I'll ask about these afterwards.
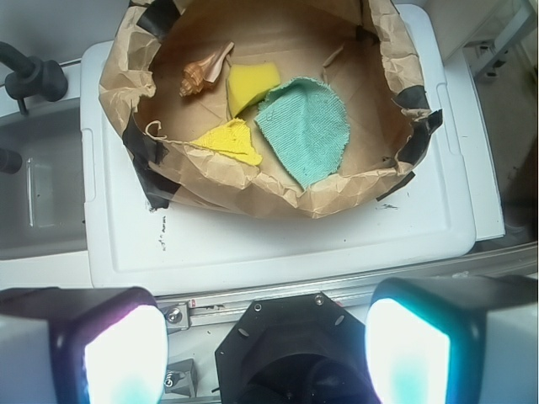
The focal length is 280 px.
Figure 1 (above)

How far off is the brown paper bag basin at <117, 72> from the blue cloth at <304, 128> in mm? 177 millimetres or so.
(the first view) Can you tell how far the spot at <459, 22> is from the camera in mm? The camera is 246 millimetres from the spot at <459, 22>.
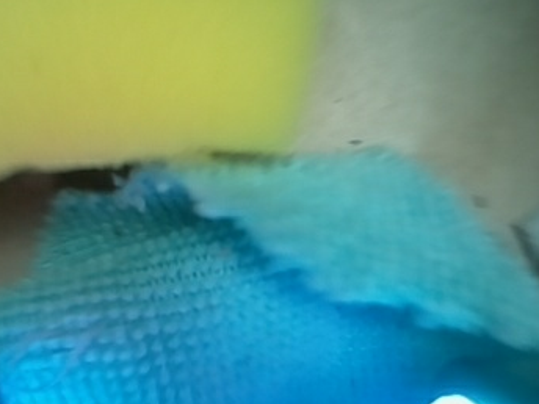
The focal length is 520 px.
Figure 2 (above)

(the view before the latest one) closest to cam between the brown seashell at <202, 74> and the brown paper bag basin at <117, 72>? Looks like the brown paper bag basin.
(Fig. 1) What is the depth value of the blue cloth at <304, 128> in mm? About 286 millimetres from the camera.
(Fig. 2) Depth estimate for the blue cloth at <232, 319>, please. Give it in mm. It's roughly 79 millimetres from the lens.
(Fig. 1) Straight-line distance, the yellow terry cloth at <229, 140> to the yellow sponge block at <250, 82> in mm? Somewhere around 65 millimetres.
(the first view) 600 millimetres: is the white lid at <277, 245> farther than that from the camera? nope
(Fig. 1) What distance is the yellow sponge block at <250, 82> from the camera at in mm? Roughly 288 millimetres.
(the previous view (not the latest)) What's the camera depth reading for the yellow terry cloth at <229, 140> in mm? The camera is 292 millimetres from the yellow terry cloth at <229, 140>.
